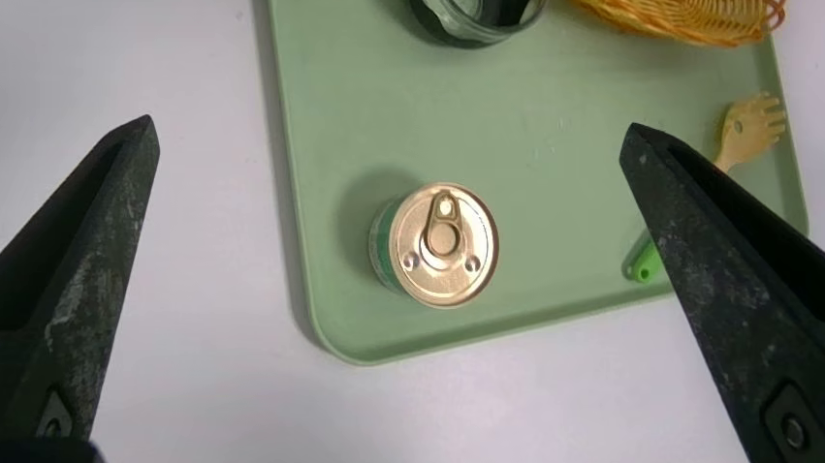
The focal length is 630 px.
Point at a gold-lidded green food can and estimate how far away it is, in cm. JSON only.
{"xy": [432, 229], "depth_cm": 33.1}
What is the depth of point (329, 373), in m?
0.341
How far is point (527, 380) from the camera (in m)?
0.378
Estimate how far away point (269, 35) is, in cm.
35.4
